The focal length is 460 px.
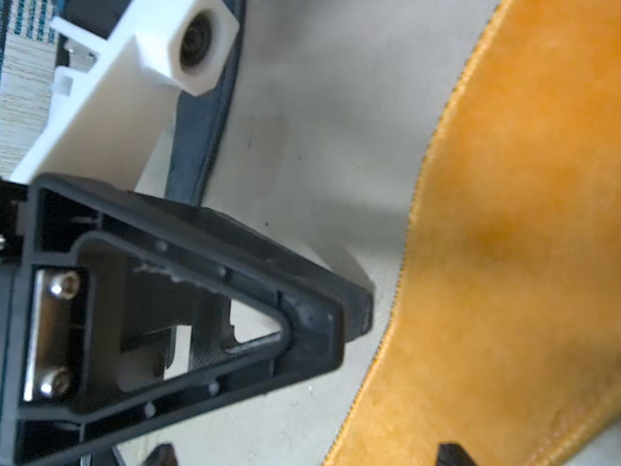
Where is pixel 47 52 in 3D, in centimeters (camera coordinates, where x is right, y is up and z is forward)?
(-37.8, 24.4, 64.4)

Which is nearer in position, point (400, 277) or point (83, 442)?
point (83, 442)

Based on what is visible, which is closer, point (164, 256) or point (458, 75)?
point (164, 256)

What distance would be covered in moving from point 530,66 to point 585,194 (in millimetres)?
36

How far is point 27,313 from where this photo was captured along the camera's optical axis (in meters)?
0.118

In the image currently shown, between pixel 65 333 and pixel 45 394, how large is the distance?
15mm

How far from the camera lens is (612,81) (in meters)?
0.110

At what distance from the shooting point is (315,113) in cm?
20.4

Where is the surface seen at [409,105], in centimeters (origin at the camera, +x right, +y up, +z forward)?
(3.5, 4.3, 16.2)

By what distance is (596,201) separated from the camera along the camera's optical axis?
0.369 feet

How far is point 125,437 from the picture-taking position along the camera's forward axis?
0.387 ft

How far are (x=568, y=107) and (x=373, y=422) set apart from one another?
0.112 meters

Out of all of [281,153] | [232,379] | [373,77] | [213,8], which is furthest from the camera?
[281,153]

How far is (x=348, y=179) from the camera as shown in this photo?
0.604 ft

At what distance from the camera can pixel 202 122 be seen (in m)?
0.289

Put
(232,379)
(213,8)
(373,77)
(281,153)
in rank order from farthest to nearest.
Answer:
(281,153) > (373,77) > (213,8) > (232,379)

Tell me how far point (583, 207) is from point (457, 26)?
69 mm

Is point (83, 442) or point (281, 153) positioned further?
point (281, 153)

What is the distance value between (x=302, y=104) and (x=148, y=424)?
0.145 meters

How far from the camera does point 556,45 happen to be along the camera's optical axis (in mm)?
120

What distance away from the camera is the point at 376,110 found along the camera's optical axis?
17.4 centimetres

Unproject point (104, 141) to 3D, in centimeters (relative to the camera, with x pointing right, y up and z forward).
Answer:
(-6.3, 2.6, 13.8)

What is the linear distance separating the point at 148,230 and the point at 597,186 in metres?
0.112
